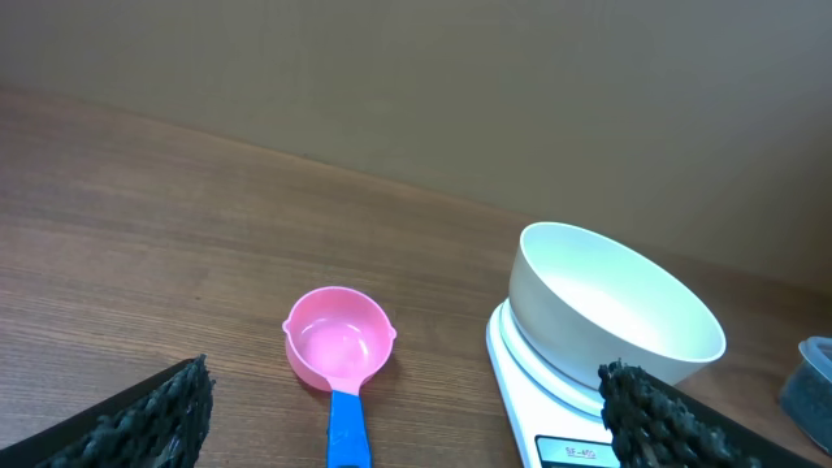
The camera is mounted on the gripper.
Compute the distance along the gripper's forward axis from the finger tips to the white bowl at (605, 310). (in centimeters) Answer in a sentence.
Along the tool axis, the white bowl at (605, 310) sits beyond the tool tip by 26.0 cm.
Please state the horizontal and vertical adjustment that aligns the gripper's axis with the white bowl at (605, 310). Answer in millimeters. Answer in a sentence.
The alignment correction needed for the white bowl at (605, 310) in the gripper's own frame is 180 mm to the right and 170 mm down.
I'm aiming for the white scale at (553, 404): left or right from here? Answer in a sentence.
With respect to the fingers, the white scale at (553, 404) is located on the right.
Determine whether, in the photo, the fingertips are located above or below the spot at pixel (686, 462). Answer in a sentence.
The fingertips appear above the spot at pixel (686, 462) in the photo.
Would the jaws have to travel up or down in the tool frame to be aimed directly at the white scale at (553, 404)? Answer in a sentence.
In the gripper frame, the vertical direction toward the white scale at (553, 404) is down.
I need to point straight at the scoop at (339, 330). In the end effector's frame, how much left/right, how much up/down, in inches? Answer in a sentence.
In gripper coordinates, pointing the fingers straight at the scoop at (339, 330) calls for a shift of 2.3 in to the left and 5.4 in down.
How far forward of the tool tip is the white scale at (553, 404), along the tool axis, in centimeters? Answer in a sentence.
The gripper's remaining advance to be level with the white scale at (553, 404) is 15.1 cm.
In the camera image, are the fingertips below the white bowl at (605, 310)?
Yes.
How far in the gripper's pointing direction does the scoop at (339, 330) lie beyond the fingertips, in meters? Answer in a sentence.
In the pointing direction, the distance still to close between the jaws and the scoop at (339, 330) is 0.188 m.
